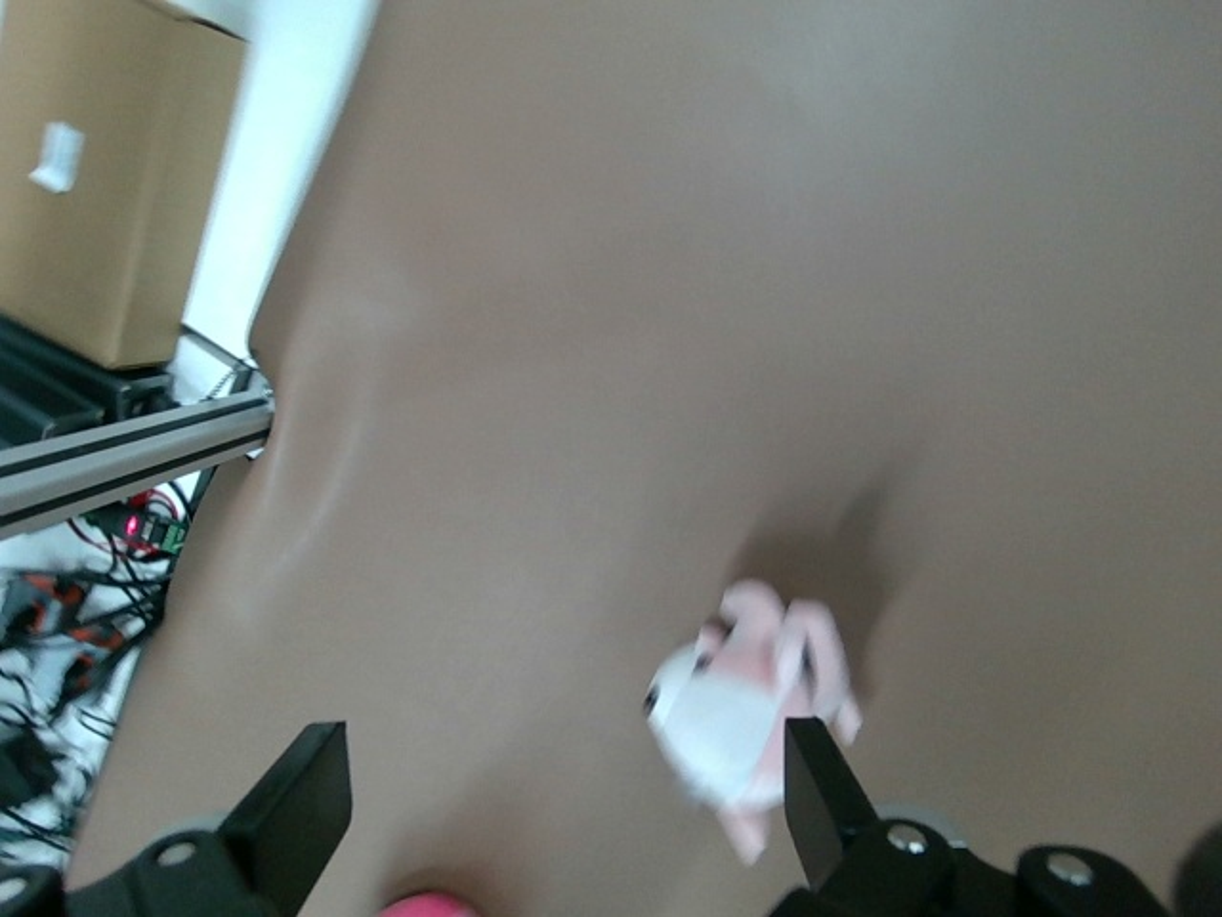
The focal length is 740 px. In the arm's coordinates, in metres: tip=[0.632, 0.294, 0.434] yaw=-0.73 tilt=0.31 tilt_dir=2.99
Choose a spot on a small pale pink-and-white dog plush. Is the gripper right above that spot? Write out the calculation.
Small pale pink-and-white dog plush: at (757, 669)
Where the gripper would land: (738, 385)
Offset right in the image ≈ 0.028 m
Offset up in the image ≈ -0.165 m
Image right, in the arm's axes = (cos(yaw), sin(yaw)) = (cos(-0.73), sin(-0.73)) = (0.745, -0.667)
Image up, in the arm's axes = (-sin(yaw), cos(yaw)) = (0.667, 0.745)
Move = offset right × image right + offset up × image up = 0.028 × (0.745, -0.667) + (-0.165) × (0.667, 0.745) = (-0.089, -0.142) m
Target = tip + move = (0.632, 0.294) + (-0.089, -0.142) = (0.543, 0.152) m
Distance to move = √((-0.089)² + (-0.142)²) = 0.168 m
Lined up (within 0.02 m)? 0.168 ≥ 0.02, so no
